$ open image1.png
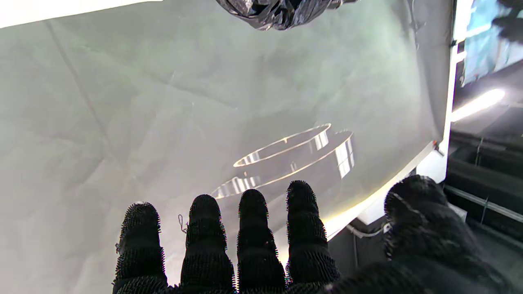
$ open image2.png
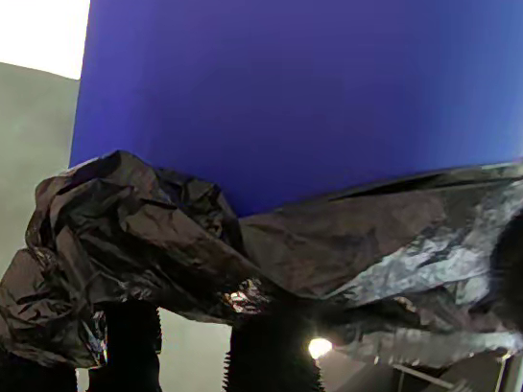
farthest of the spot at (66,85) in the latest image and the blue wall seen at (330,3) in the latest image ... the spot at (66,85) in the latest image
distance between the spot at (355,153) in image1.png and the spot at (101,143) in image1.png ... 83.0 cm
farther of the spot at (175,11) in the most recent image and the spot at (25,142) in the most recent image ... the spot at (25,142) in the most recent image
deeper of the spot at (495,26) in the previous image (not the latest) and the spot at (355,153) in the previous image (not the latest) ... the spot at (495,26) in the previous image (not the latest)
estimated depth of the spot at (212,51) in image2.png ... 14.0 cm
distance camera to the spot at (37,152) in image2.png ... 68.2 cm
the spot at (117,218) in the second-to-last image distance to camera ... 54.9 cm
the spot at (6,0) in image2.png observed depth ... 60.2 cm
